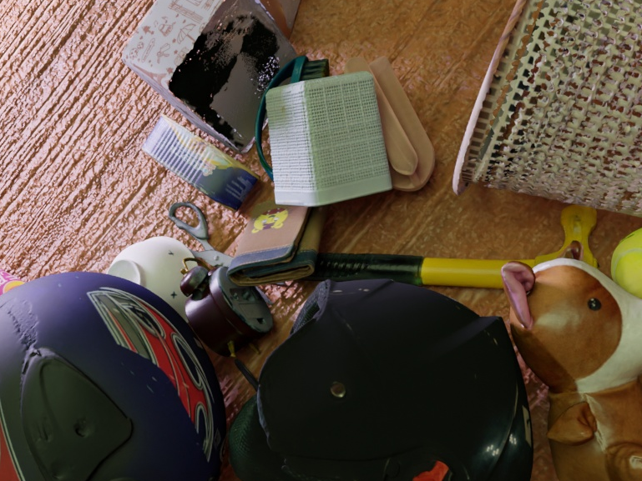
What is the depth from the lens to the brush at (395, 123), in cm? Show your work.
Opposite edges: (361, 57), (417, 190)
True size across the view ~ 14.3 cm
Size in the image = sqrt((417 - 361)**2 + (190 - 57)**2) = 144 px
Focal length ~ 770 px
Depth = focal length * true size / size in the image = 770 * 14.3 / 144 = 76.5 cm
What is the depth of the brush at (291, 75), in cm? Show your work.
Opposite edges: (326, 58), (264, 170)
True size across the view ~ 13.5 cm
Size in the image = sqrt((326 - 264)**2 + (170 - 58)**2) = 128 px
Depth = focal length * true size / size in the image = 770 * 13.5 / 128 = 81.2 cm
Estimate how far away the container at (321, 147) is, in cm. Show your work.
Opposite edges: (314, 79), (335, 203)
True size across the view ~ 11.9 cm
Size in the image = sqrt((335 - 314)**2 + (203 - 79)**2) = 126 px
Depth = focal length * true size / size in the image = 770 * 11.9 / 126 = 72.7 cm
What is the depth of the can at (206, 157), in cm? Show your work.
Opposite edges: (151, 132), (248, 195)
True size across the view ~ 12.8 cm
Size in the image = sqrt((248 - 151)**2 + (195 - 132)**2) = 116 px
Depth = focal length * true size / size in the image = 770 * 12.8 / 116 = 85.0 cm
